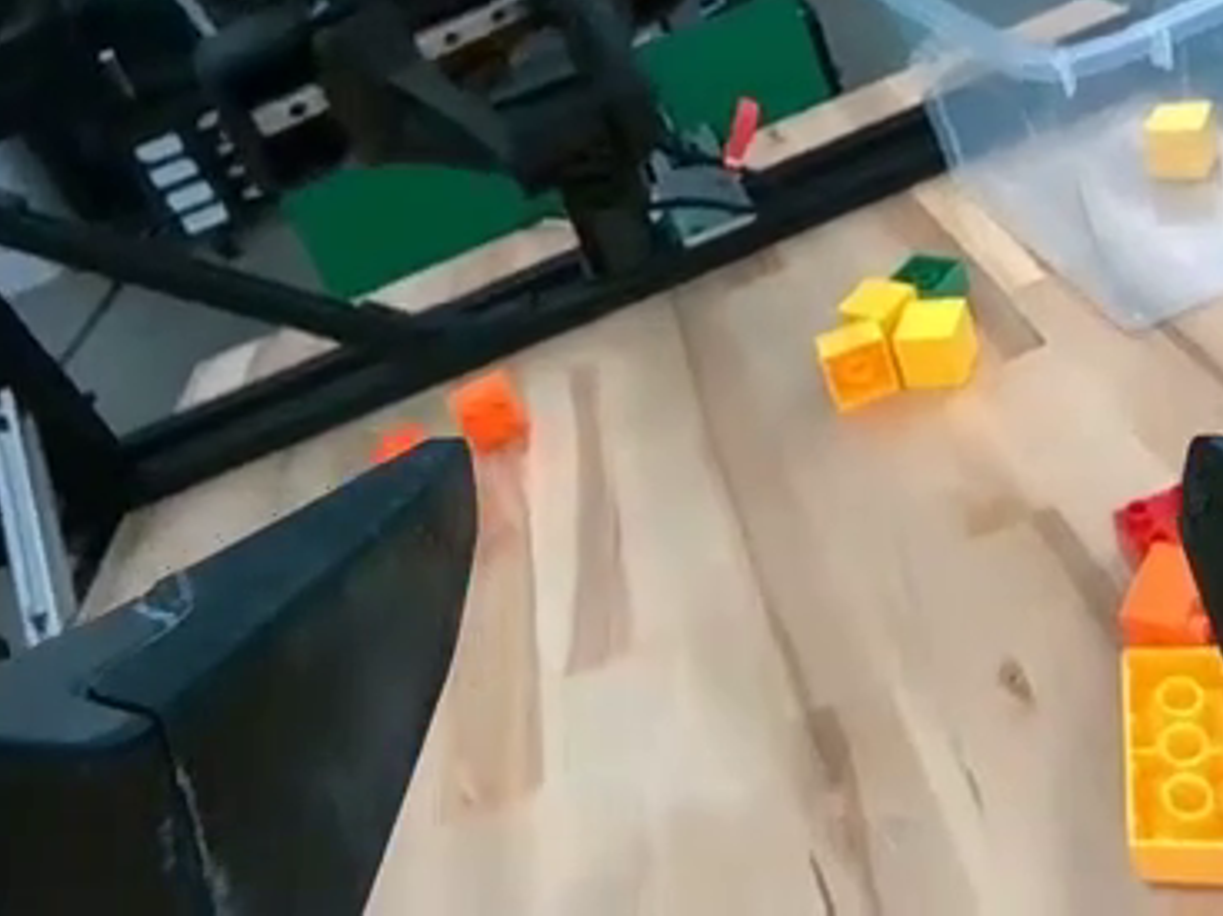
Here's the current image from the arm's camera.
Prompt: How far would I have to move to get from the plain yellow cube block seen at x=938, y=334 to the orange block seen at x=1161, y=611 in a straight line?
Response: 19.0 centimeters

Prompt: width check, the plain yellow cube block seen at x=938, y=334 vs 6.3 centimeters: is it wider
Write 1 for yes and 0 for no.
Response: 0

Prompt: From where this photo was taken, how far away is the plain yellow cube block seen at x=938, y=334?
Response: 50.2 centimeters

